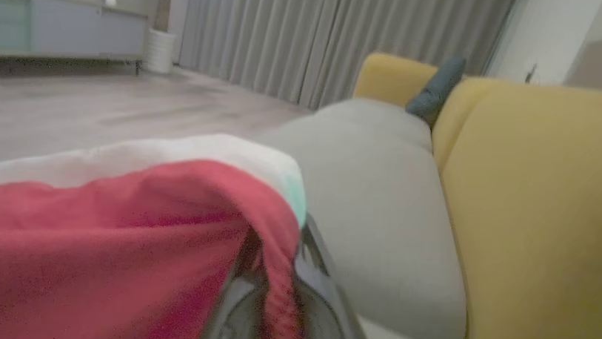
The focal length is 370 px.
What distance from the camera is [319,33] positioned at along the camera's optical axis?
361.6 cm

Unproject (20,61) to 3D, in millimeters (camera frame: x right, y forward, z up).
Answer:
(-1974, 2468, 766)

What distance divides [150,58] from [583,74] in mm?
3094

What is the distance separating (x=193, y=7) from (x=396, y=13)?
2.07 metres

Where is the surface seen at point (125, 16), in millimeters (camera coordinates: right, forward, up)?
(-1316, 2722, 1144)

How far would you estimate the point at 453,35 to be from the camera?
331.8cm

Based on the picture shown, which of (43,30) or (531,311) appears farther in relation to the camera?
(43,30)

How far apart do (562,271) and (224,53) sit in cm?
390.9

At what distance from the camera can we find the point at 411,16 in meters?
3.38

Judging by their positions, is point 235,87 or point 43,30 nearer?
point 43,30

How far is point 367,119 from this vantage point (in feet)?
5.57

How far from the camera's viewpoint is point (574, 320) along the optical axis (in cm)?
40.5

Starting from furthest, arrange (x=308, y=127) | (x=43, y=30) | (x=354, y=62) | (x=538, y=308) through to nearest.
(x=354, y=62) → (x=43, y=30) → (x=308, y=127) → (x=538, y=308)

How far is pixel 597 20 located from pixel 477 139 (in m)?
0.83

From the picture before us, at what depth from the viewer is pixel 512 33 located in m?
2.77

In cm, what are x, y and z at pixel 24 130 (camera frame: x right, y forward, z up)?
(-115.4, 145.5, 16.6)

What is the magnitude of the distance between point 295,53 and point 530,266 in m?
3.52

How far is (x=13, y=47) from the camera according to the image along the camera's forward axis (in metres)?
2.00

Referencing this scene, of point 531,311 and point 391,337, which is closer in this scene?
point 391,337

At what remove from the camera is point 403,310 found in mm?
510

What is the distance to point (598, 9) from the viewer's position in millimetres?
1415

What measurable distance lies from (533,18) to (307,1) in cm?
196.8

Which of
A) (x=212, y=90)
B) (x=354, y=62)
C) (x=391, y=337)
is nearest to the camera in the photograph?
(x=391, y=337)
